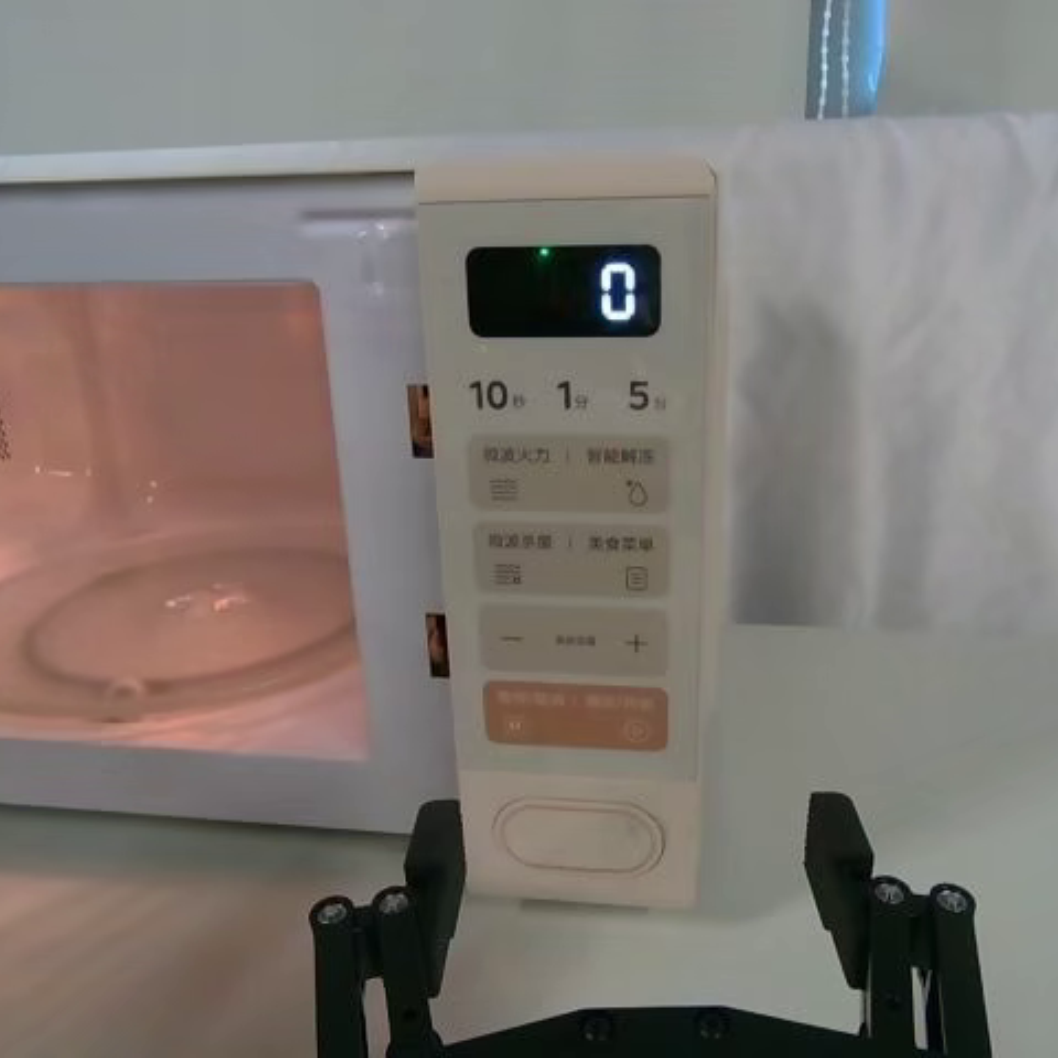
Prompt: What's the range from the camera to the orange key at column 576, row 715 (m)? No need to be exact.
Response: The orange key at column 576, row 715 sits about 0.28 m away.

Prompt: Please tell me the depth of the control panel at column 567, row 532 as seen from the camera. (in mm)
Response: Somewhere near 260 mm.

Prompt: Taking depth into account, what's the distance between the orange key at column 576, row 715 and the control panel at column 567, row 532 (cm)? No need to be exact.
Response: 6 cm

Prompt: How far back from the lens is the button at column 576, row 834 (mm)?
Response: Looks like 295 mm.

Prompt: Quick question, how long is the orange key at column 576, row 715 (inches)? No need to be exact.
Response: I'd put the orange key at column 576, row 715 at 2 in.

